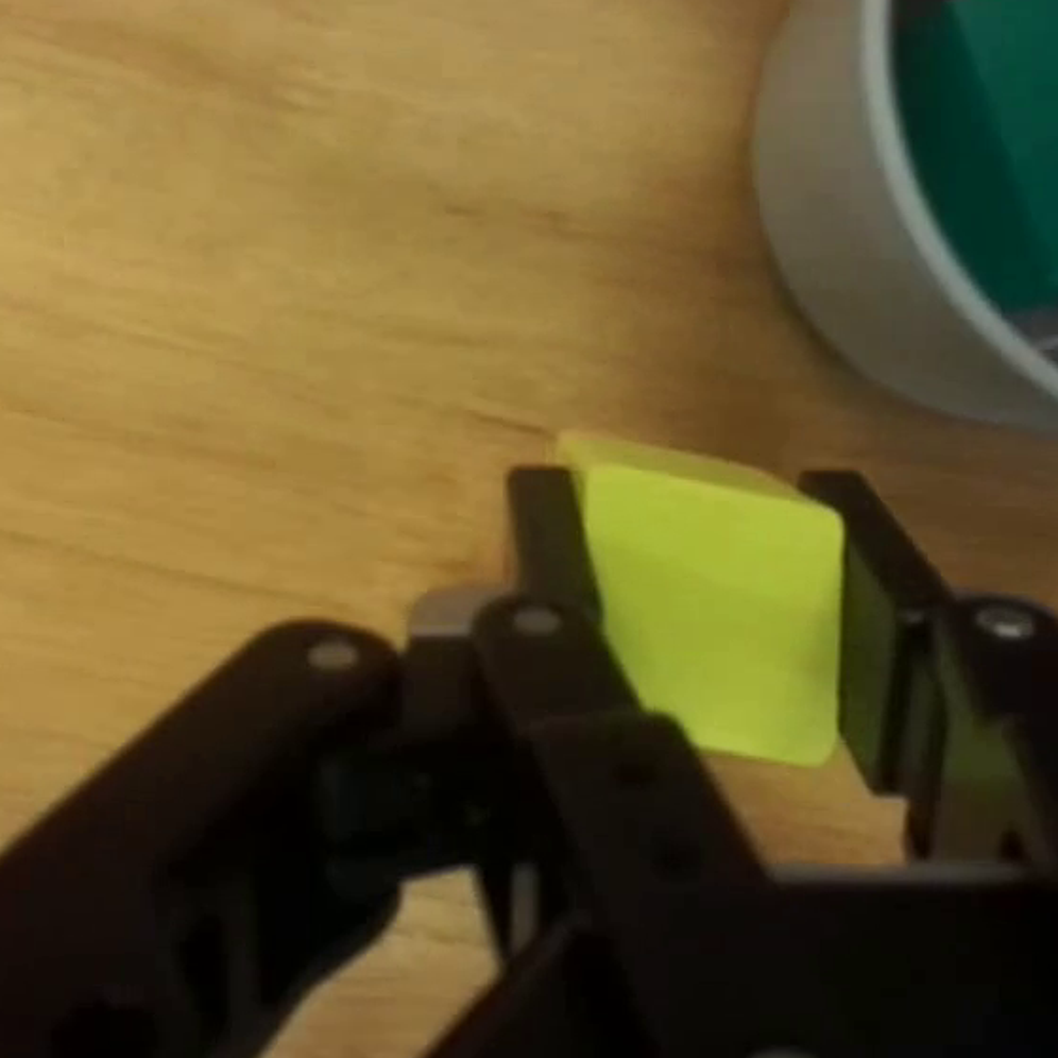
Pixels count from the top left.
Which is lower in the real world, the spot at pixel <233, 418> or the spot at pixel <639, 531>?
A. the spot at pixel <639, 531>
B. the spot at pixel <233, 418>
B
